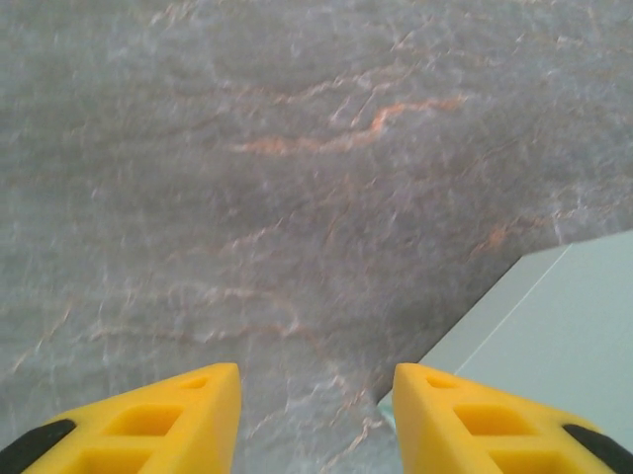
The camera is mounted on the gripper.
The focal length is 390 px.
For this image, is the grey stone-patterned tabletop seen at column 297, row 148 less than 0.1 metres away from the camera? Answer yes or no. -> No
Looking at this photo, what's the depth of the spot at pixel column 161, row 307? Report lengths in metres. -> 0.186
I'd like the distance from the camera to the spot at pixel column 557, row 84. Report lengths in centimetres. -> 32.6
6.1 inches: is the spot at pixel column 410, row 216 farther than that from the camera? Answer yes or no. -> Yes
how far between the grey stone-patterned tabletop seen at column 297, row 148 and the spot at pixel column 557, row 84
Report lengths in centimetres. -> 25.0
